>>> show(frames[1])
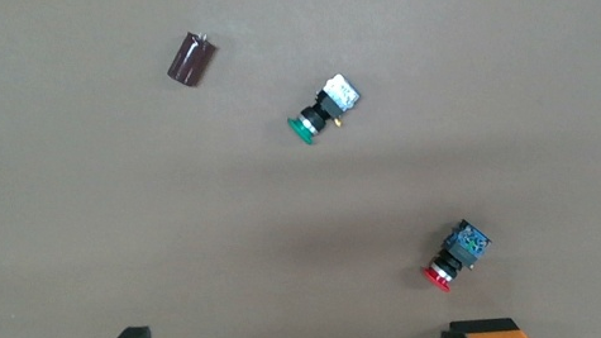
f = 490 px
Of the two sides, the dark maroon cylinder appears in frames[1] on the left.
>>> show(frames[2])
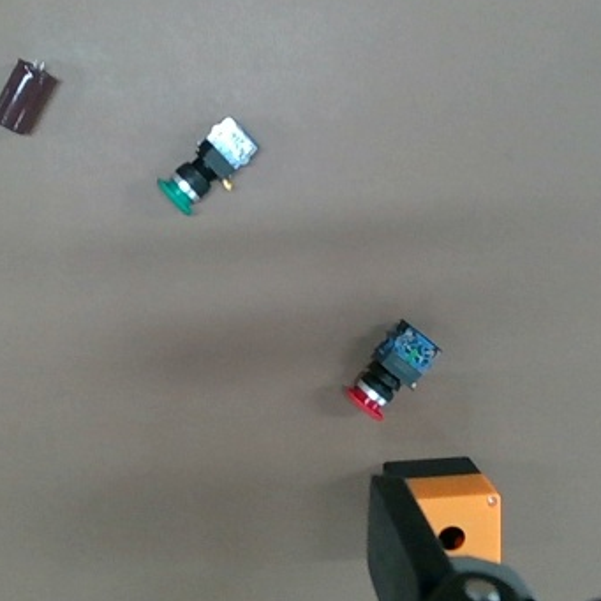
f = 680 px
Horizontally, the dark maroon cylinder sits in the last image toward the left.
